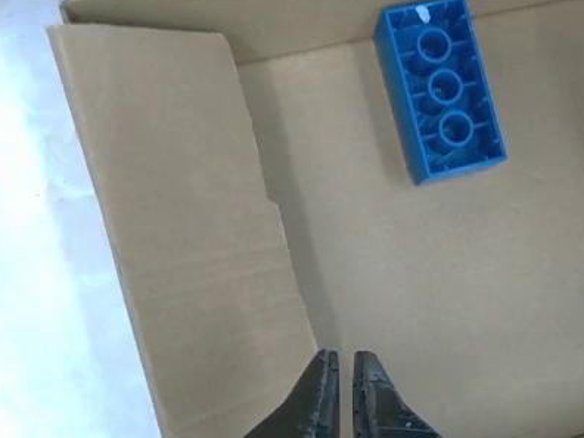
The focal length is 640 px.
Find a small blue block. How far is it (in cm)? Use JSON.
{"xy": [423, 34], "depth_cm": 23.3}
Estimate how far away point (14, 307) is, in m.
0.237
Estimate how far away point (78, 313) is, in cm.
24.1
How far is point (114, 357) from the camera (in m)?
0.244
